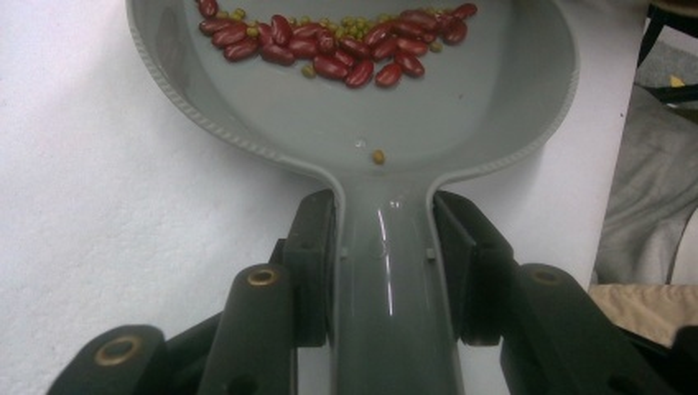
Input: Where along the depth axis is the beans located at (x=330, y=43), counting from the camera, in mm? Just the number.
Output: 157
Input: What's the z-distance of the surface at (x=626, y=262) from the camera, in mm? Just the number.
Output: 243
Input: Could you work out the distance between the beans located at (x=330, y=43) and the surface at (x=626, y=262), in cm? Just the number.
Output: 24.4
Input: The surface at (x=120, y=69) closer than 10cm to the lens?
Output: No.
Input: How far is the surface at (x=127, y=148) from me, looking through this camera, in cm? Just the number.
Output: 13.3
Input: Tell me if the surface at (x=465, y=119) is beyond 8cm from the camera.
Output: Yes.
